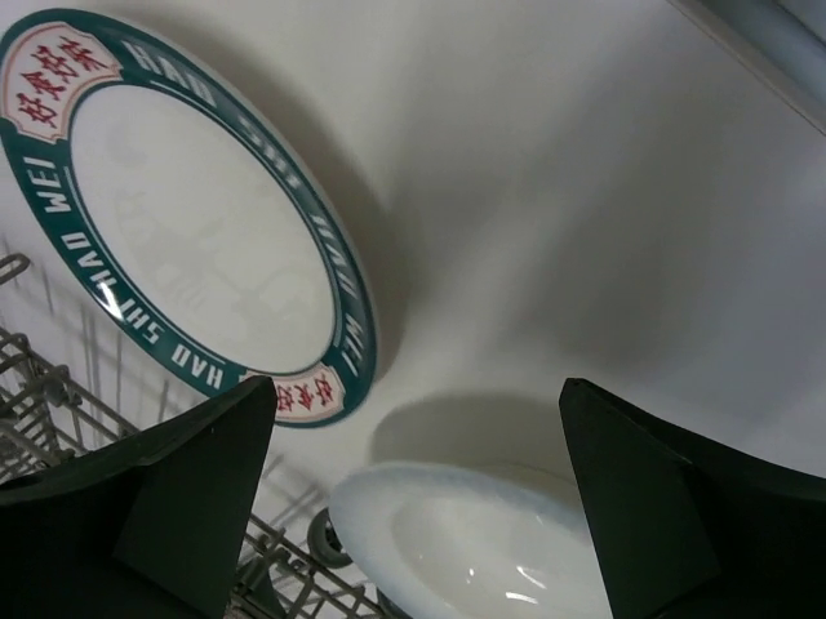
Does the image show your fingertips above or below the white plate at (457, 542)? In the image, the fingertips are above the white plate at (457, 542).
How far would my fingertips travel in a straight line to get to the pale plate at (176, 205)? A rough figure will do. Distance is 13 cm.
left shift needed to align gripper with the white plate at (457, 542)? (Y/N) N.
